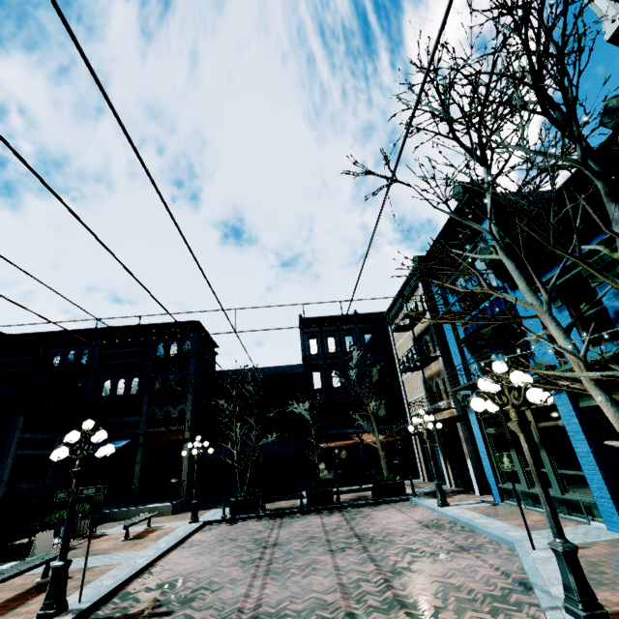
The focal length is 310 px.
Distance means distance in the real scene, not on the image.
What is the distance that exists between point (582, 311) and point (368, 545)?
823cm

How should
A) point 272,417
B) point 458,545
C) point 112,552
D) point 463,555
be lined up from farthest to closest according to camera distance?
point 272,417
point 112,552
point 458,545
point 463,555

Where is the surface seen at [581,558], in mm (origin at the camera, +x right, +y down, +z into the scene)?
(5591, 5114, 6355)

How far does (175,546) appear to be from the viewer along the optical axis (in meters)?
10.8

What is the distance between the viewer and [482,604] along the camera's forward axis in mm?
5273

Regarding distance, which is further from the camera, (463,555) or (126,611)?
(463,555)

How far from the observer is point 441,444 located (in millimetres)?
17359

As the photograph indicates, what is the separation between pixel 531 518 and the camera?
9461mm

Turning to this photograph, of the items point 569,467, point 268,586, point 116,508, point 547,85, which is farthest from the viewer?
point 116,508

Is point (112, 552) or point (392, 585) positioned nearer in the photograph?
point (392, 585)

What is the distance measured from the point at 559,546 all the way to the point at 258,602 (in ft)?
18.0

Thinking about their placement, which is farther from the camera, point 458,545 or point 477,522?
point 477,522

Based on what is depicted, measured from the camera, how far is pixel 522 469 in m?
10.8

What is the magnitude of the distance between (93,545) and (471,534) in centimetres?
1366

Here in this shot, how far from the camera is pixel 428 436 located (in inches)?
521

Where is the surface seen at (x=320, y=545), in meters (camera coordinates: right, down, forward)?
(0.34, 7.19, 9.45)

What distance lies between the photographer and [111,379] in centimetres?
2234

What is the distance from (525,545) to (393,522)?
16.0 feet

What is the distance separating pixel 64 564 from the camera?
6.43 meters

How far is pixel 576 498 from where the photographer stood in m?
8.58

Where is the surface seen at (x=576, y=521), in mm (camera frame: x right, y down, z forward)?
(7459, 5922, 8633)

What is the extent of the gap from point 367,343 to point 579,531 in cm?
2006

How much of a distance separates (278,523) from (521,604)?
10029 millimetres
